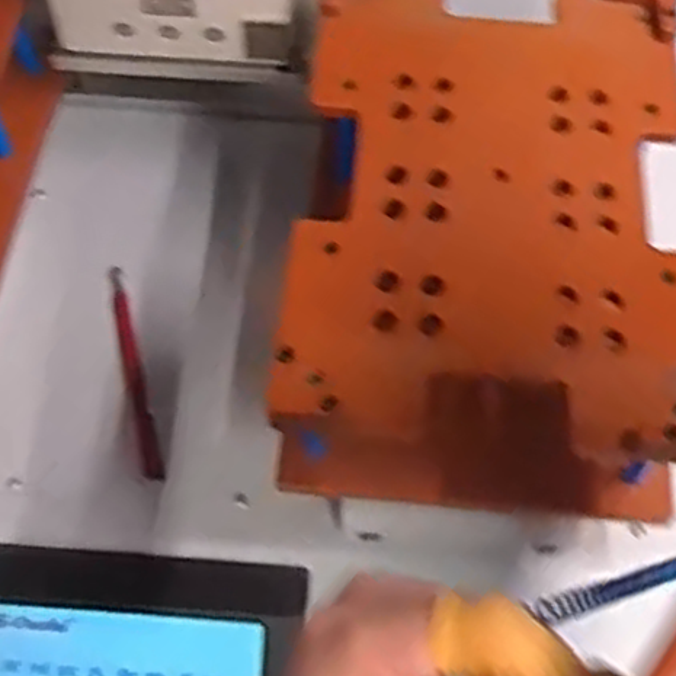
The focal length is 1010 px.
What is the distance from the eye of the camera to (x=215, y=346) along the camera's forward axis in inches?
23.10

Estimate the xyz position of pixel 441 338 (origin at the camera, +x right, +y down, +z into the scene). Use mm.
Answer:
(46, -1, 449)

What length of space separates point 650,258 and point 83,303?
32.0 cm

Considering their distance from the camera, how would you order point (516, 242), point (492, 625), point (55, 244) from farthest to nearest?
point (55, 244) → point (516, 242) → point (492, 625)

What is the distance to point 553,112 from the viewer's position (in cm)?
50.1

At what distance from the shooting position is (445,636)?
25.6 centimetres

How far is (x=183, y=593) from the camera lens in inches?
21.51

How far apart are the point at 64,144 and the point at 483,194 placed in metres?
0.308

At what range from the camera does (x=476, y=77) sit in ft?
1.681

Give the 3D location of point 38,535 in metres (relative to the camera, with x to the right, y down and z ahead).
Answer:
(-0.154, 0.100, 0.544)

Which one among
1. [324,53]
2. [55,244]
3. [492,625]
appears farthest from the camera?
[55,244]

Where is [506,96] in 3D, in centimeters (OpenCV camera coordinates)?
(8.7, -12.4, 50.6)

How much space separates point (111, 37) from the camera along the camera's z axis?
54.5 cm

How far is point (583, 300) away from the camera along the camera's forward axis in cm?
45.7

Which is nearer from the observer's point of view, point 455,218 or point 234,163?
point 455,218

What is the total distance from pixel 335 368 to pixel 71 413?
194 millimetres

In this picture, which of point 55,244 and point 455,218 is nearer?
point 455,218

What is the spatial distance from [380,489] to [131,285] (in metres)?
0.201

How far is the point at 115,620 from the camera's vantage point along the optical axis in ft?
1.812

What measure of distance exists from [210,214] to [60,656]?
0.260m

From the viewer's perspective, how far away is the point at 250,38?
0.536m

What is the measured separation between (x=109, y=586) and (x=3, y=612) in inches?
2.20

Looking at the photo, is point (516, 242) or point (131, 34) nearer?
point (516, 242)
